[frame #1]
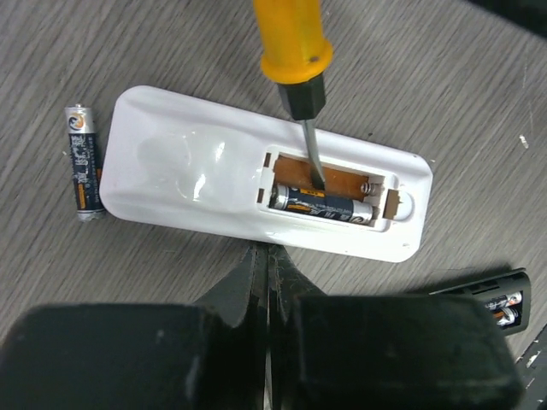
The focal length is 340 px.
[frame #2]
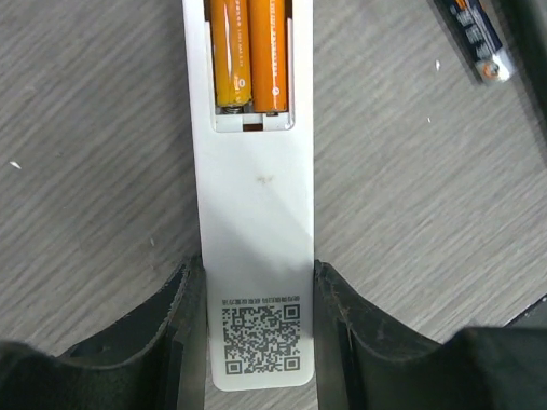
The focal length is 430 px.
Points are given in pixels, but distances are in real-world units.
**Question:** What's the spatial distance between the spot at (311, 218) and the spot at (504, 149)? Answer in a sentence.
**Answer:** A string stretched from the spot at (311, 218) to the spot at (504, 149) would measure 83 millimetres.

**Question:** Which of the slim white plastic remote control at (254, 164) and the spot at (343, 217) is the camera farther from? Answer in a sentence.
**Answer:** Between the slim white plastic remote control at (254, 164) and the spot at (343, 217), the one lying at greater depth is the spot at (343, 217).

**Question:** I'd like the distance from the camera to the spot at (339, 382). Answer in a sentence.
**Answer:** The camera depth at the spot at (339, 382) is 84 millimetres.

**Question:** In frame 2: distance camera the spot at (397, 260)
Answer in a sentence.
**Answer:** The spot at (397, 260) is at a depth of 162 millimetres.

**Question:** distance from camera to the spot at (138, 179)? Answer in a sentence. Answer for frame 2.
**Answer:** The camera is separated from the spot at (138, 179) by 141 millimetres.

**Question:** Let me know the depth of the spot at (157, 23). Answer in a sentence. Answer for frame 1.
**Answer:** The camera sees the spot at (157, 23) at a depth of 126 millimetres.

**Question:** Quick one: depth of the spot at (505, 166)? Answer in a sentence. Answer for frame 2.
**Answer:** The depth of the spot at (505, 166) is 160 millimetres.

